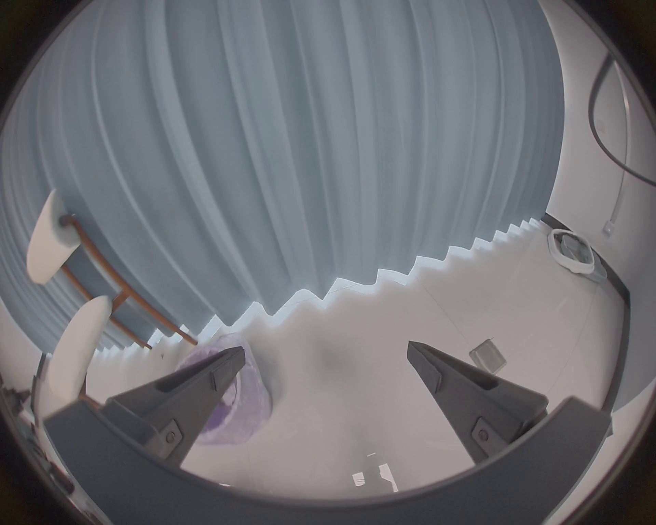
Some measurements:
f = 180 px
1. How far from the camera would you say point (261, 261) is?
58.5 centimeters
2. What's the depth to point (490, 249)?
79.9 centimeters
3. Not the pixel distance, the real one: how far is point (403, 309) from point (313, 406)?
47.4 centimeters
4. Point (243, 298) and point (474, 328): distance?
94.5 centimeters
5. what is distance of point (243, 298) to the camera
72.7 centimeters
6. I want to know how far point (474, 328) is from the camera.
51.7 centimeters
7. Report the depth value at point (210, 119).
27.6 centimeters
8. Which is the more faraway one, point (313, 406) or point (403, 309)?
point (403, 309)
